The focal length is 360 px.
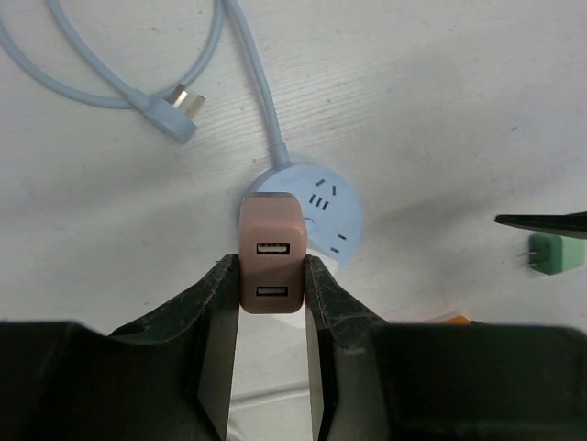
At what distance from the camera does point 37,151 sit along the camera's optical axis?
0.869 feet

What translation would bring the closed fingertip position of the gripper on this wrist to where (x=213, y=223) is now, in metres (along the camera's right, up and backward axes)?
(-0.057, 0.017, -0.156)

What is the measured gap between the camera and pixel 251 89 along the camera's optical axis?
0.953ft

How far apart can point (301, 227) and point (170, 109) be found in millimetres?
167

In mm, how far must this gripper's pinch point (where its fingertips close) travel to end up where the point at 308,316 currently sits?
66

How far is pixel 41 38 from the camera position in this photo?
9.88 inches

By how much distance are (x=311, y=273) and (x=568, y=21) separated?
402 mm

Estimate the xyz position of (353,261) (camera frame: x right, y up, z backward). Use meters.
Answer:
(0.064, -0.035, -0.343)

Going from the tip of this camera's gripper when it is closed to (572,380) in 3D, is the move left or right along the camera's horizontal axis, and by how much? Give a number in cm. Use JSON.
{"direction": "right", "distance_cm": 3.2}

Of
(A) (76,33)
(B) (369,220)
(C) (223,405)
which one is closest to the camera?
(C) (223,405)

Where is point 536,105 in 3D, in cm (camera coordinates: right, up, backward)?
(24.8, 11.8, -35.4)

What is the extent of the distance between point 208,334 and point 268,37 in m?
0.28

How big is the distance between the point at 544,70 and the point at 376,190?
0.679 ft

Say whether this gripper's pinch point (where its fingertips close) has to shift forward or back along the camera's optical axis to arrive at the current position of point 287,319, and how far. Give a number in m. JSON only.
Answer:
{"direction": "back", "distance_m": 0.067}

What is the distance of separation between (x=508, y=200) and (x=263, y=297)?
34.5cm

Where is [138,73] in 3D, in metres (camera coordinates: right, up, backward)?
(-0.111, 0.114, -0.270)

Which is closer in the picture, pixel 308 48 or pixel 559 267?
pixel 308 48

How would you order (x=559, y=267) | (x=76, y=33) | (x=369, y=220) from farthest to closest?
1. (x=559, y=267)
2. (x=369, y=220)
3. (x=76, y=33)

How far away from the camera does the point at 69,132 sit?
0.877 feet

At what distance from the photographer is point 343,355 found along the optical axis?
0.03m

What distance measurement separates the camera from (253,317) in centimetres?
9.3

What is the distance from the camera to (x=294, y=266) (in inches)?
5.43

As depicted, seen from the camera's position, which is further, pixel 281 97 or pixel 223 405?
pixel 281 97

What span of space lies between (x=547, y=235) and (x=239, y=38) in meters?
0.35

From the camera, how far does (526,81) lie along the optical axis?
0.35 m

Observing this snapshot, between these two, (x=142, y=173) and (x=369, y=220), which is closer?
(x=142, y=173)

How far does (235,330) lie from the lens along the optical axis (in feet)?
0.24
